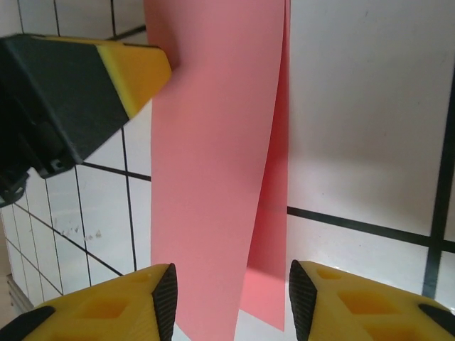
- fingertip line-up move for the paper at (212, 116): left: 1.1 centimeters; up: 3.2 centimeters
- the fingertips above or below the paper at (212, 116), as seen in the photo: below
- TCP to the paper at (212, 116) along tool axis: 8.3 centimeters
